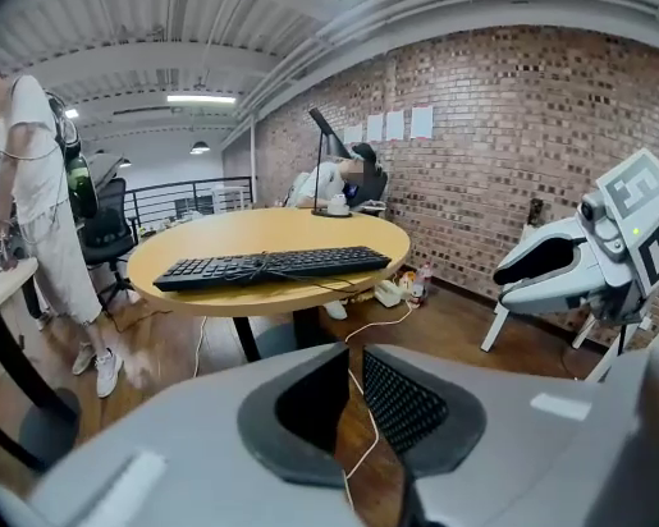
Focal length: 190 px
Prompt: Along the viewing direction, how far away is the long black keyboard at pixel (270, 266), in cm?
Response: 34.6

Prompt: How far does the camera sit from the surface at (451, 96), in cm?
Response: 110.1

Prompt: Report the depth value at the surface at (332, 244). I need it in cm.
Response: 54.9

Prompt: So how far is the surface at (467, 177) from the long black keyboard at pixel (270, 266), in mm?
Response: 1680

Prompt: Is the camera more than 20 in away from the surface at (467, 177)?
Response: Yes

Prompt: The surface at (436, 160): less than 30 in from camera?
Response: No

